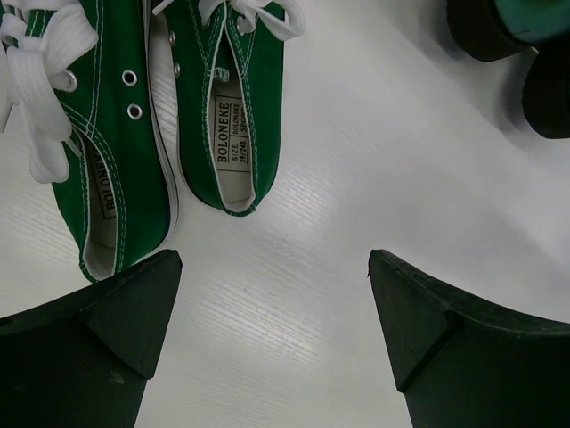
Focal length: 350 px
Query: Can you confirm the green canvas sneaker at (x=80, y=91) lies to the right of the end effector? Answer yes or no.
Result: no
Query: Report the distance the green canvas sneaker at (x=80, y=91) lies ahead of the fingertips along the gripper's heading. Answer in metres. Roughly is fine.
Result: 0.06 metres
